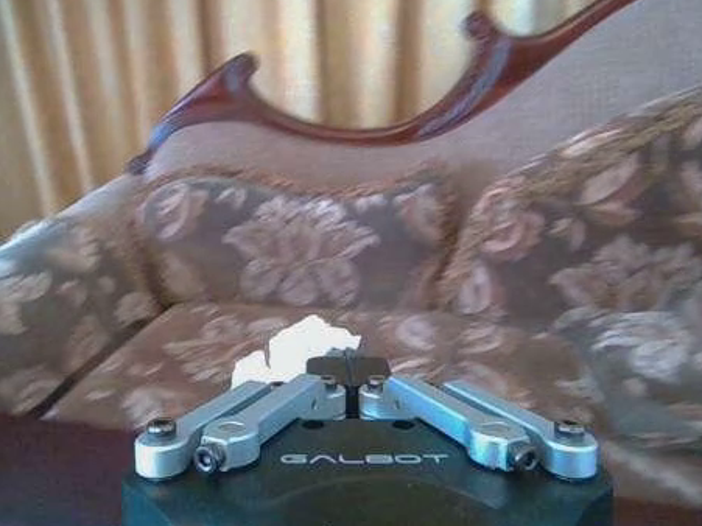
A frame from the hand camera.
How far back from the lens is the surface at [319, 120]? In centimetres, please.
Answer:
Roughly 195.9 centimetres from the viewpoint.
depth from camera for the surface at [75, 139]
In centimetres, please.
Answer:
212.2 centimetres from the camera.
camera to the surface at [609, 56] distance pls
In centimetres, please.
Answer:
Roughly 127.0 centimetres.
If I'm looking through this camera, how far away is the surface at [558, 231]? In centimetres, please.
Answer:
About 116.1 centimetres.
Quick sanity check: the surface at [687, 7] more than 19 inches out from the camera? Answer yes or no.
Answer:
Yes.
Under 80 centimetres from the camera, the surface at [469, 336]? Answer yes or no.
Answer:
No.
